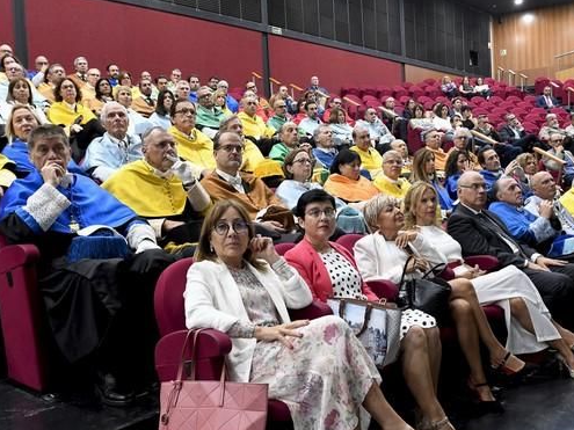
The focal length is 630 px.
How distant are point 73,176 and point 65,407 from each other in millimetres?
1005

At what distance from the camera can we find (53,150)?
2.47m

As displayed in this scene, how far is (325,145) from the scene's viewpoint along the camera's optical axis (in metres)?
5.03

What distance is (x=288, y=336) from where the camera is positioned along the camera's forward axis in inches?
69.0

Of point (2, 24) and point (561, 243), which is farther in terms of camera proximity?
point (2, 24)

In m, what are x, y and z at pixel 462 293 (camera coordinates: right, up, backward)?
(0.70, -0.31, -2.49)

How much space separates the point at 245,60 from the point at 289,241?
8.01m

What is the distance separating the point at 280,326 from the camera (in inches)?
70.8

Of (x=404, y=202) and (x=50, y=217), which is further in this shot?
(x=404, y=202)

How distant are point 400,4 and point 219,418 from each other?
13654 millimetres

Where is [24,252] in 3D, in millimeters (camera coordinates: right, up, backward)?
(-851, -121, -2110)

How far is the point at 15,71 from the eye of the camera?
5357mm

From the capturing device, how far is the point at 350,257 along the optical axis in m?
2.48

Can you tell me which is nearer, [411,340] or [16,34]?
[411,340]

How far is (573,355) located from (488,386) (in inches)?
22.4

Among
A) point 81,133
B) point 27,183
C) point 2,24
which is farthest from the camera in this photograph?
point 2,24

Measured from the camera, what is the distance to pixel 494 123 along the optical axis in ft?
30.5

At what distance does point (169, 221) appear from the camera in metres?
2.76

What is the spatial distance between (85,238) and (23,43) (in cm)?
650

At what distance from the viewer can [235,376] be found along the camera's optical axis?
5.87ft

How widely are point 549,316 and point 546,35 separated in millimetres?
15931

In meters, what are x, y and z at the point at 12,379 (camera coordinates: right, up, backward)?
(-0.97, -0.58, -2.30)

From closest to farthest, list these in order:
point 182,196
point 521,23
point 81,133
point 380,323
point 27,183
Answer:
point 380,323, point 27,183, point 182,196, point 81,133, point 521,23
